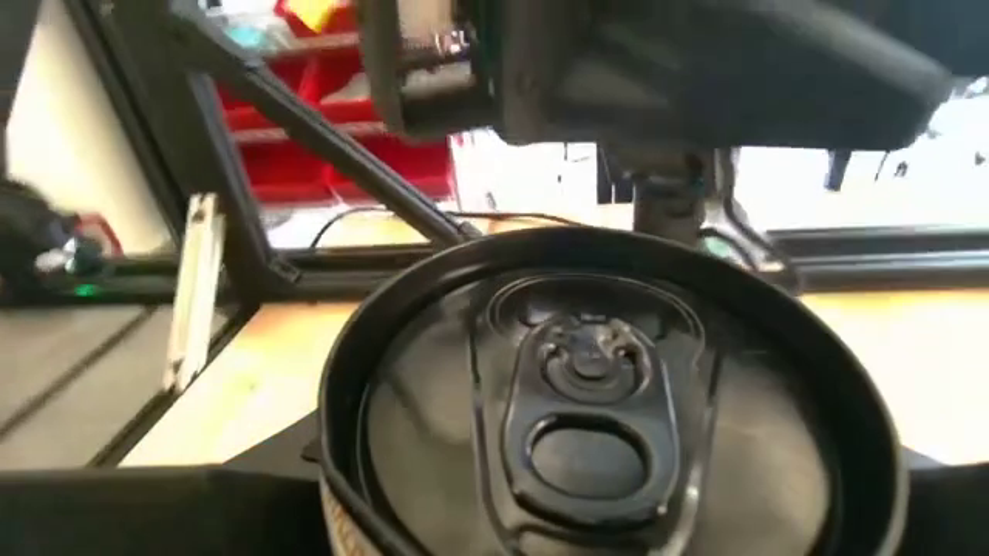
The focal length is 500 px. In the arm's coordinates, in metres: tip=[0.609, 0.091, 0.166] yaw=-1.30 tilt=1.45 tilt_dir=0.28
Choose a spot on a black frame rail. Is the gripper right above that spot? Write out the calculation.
Black frame rail: at (334, 155)
Where the gripper would land: below the picture
Error right in the picture ≈ -0.137 m
Error up in the picture ≈ 0.280 m
Picture right, in the arm's axes = (cos(yaw), sin(yaw)) = (cos(-1.30), sin(-1.30)) = (0.267, -0.964)
Picture up, in the arm's axes = (-sin(yaw), cos(yaw)) = (0.964, 0.267)
Move = error right × picture right + error up × picture up = -0.137 × (0.267, -0.964) + 0.280 × (0.964, 0.267) = (0.233, 0.207) m
New position = tip + move = (0.609, 0.091) + (0.233, 0.207) = (0.842, 0.298) m
Distance to move = √(0.233² + 0.207²) = 0.312 m
Lined up (within 0.02 m)? 0.312 ≥ 0.02, so no
